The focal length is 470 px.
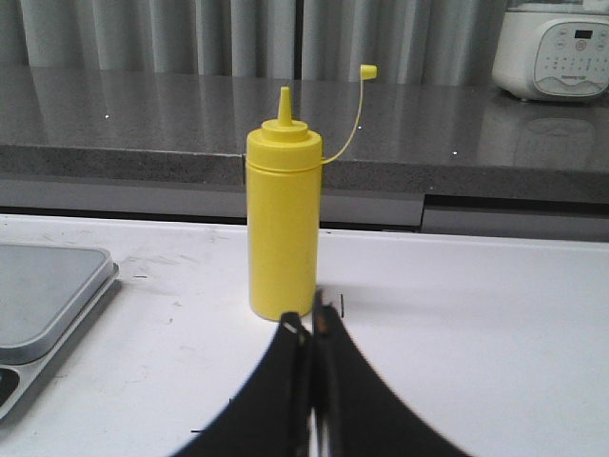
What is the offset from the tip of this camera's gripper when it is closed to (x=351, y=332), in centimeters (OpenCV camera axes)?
(4.1, 7.0, 29.7)

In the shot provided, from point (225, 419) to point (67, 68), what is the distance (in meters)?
1.29

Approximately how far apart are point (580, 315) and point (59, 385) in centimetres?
45.5

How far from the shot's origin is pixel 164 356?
0.38 metres

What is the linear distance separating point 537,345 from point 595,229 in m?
0.26

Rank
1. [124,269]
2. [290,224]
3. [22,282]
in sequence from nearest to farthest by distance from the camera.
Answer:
1. [290,224]
2. [22,282]
3. [124,269]

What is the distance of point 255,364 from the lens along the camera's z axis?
0.37 m

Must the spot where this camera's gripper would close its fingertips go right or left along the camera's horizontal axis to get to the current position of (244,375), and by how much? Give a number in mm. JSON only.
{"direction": "left", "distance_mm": 47}

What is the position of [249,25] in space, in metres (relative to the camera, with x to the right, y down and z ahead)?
(-0.121, -0.449, 1.101)

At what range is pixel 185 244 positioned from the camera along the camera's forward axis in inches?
21.77

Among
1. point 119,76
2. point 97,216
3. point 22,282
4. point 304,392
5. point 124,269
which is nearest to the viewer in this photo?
point 304,392

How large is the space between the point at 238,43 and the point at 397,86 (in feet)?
1.27

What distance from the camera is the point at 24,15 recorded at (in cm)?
110.3

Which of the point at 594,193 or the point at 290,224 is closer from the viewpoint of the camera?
the point at 290,224

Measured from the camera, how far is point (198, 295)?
1.503ft

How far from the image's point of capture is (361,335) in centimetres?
41.0

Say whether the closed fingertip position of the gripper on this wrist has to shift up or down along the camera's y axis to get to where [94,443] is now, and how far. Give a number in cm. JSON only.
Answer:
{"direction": "down", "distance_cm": 11.3}

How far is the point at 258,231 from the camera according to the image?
38.7cm

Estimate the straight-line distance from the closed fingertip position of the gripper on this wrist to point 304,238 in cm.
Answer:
27.4

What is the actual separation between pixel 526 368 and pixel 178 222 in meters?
0.42

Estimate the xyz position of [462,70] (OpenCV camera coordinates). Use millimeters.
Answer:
(380, -345, 1111)

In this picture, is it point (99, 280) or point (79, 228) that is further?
point (79, 228)

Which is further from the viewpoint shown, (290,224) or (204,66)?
(204,66)

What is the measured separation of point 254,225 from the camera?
38.7cm

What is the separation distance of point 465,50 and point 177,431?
41.12 inches

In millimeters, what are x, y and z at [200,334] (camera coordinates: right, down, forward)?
(-87, 101, 404)

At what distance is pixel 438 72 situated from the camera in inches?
44.97
